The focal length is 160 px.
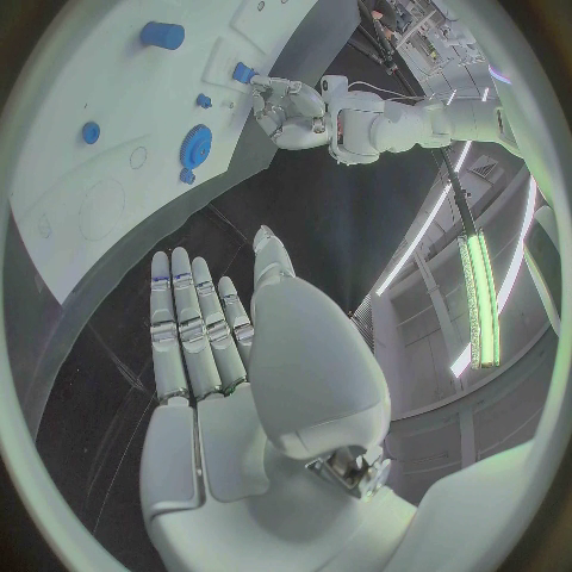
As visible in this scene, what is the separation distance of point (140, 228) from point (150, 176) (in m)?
0.076

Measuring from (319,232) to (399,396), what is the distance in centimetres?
198.2

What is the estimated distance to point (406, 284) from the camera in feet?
8.226

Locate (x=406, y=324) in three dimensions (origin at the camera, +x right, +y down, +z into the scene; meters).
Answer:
(2.335, 0.581, 2.389)

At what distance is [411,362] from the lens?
199.3cm

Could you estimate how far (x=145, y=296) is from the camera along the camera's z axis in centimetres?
61.5

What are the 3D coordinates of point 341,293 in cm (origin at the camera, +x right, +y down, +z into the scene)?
(48.0, 5.3, 120.7)

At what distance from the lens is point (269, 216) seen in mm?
971

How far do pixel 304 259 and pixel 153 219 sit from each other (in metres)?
0.962

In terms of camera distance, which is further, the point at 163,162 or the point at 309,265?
the point at 309,265

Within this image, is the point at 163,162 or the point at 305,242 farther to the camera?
the point at 305,242

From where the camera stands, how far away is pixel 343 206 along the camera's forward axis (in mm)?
907

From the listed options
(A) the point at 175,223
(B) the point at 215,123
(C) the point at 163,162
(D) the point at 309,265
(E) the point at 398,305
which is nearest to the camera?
(C) the point at 163,162

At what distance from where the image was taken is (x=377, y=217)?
905 millimetres

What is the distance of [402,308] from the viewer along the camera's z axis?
255.8 centimetres

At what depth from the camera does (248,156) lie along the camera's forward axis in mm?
440

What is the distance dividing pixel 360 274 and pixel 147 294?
4.387ft

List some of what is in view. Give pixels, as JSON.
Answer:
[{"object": "board", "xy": [107, 201]}]
